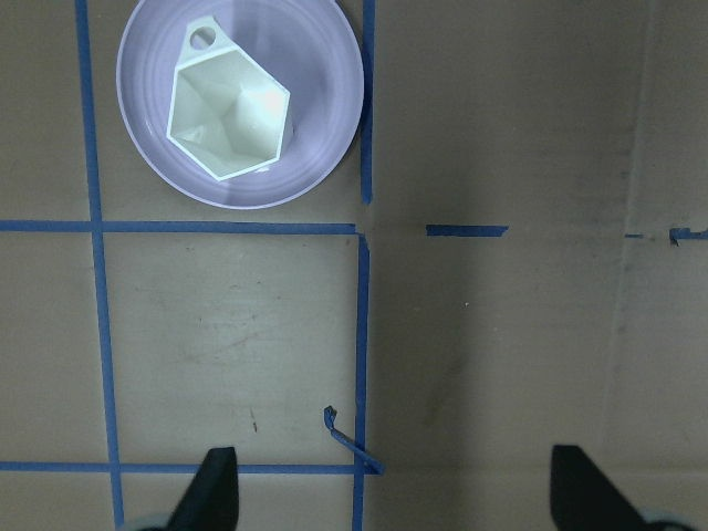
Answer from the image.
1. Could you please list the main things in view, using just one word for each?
plate, cup, tape, gripper
2. How far does the plate at pixel x=322, y=133 lie from the point of view of this shot?
approximately 43.7 centimetres
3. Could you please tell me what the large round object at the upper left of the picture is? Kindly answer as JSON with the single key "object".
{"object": "light purple plate"}
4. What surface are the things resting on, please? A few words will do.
Brown cardboard-like surface with blue tape lines
